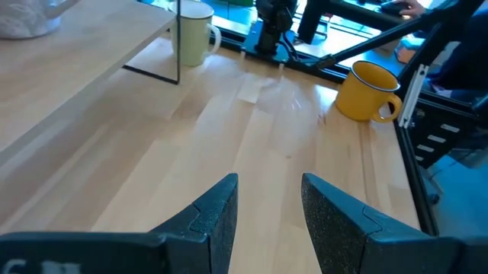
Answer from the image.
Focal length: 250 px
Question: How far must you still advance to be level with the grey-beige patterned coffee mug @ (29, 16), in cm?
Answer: ~22.6 cm.

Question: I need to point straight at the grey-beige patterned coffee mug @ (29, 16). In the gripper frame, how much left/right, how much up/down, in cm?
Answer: Left: 26.9 cm, up: 9.4 cm.

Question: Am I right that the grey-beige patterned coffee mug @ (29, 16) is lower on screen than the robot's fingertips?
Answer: No.

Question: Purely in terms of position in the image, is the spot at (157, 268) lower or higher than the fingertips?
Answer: Lower.

